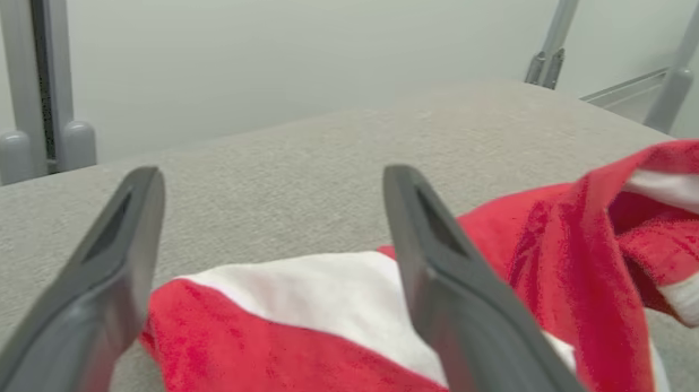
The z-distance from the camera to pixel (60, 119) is 0.633 m.
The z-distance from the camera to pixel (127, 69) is 0.649 m.
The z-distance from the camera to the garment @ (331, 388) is 0.185 m.
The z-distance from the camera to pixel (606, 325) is 0.188 m.
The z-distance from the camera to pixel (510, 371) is 0.071 m.
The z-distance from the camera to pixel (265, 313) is 0.207 m.
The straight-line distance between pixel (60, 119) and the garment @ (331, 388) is 0.584 m.
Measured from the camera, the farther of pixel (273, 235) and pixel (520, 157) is pixel (520, 157).
